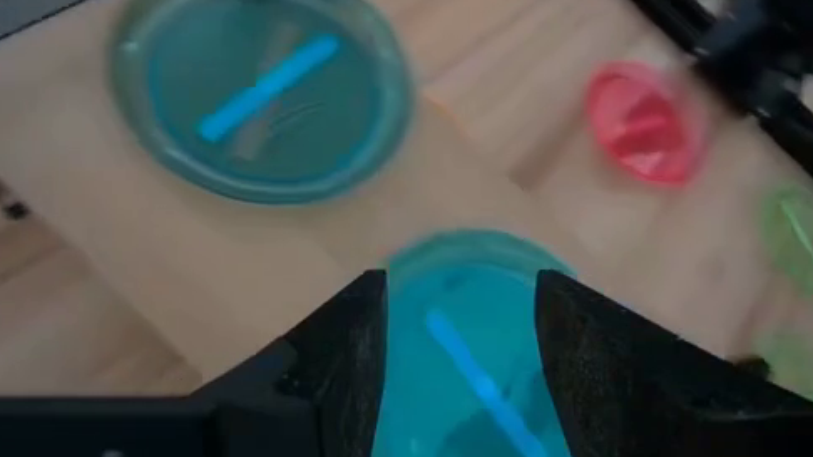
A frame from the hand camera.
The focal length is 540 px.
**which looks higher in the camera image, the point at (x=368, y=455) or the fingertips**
the fingertips

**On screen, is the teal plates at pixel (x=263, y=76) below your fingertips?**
no

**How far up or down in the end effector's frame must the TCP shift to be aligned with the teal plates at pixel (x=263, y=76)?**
2.1 cm up

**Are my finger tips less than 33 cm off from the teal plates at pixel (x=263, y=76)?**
yes

